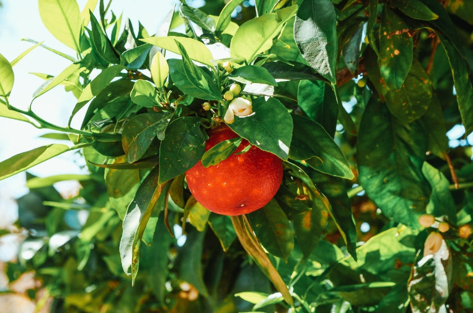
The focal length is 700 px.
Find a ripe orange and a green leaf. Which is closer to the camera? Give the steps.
Ripe orange: pixel (235, 177), depth ≈ 48.2 cm
Green leaf: pixel (392, 165), depth ≈ 60.0 cm
Depths: 48.2 < 60.0
Closer: ripe orange
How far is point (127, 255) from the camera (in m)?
0.49
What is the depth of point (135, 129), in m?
0.48
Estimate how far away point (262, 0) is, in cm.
49.0
